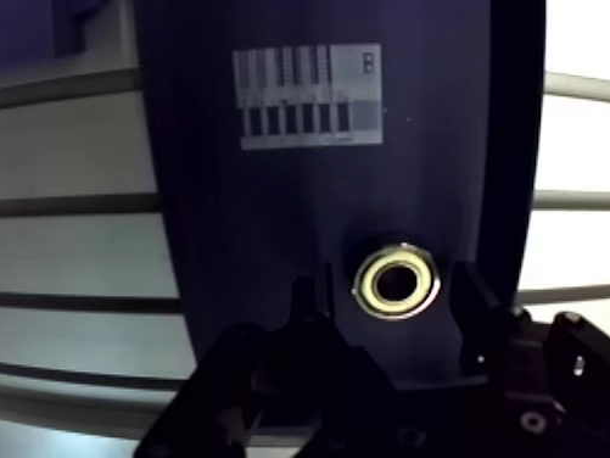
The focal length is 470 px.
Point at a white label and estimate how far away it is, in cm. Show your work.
Location: (307, 87)
Edges: (237, 100), (381, 93)
Apparent size = √((381 − 237)² + (100 − 93)²) = 144 px
True size ≈ 5.0 cm
Depth = focal length × true size ÷ apparent size = 470 × 5.0 ÷ 144 = 16.3 cm
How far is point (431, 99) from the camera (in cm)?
15.6
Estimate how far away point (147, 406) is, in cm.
23.2
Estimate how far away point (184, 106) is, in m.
0.155
